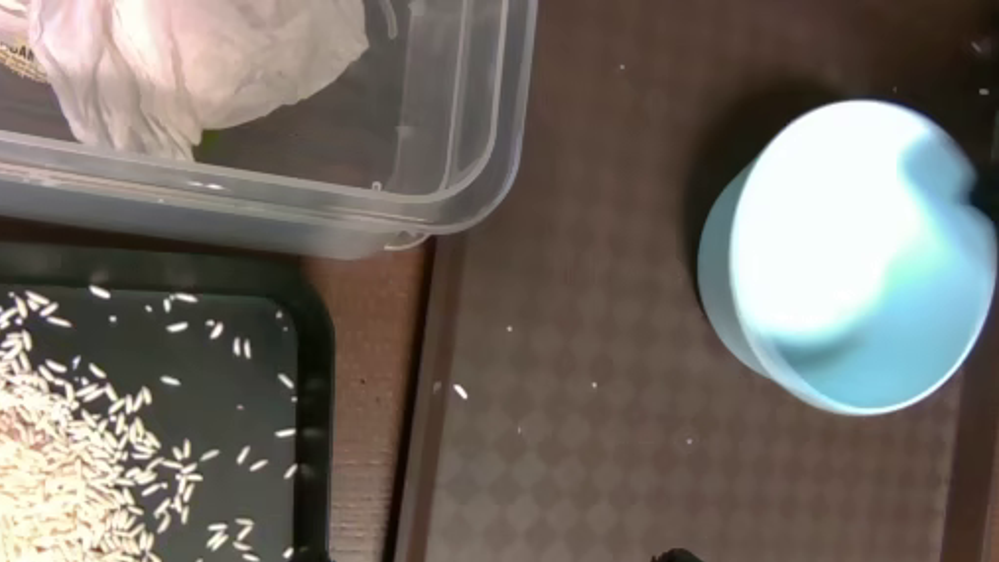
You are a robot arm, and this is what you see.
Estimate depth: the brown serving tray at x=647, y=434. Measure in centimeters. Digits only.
27.4
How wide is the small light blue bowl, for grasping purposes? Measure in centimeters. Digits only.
10.7
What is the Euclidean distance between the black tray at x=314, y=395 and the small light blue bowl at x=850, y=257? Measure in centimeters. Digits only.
23.3
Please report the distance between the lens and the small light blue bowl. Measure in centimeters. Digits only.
27.8
